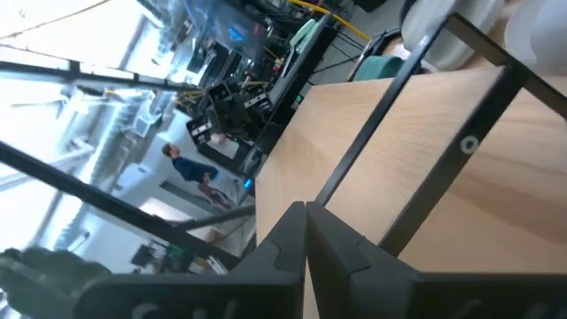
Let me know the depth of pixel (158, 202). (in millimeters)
5332
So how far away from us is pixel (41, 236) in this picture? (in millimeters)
4119
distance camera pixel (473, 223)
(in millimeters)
257
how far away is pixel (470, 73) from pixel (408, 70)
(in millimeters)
44
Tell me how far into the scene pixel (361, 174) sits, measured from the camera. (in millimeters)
167
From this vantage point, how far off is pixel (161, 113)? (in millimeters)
5210
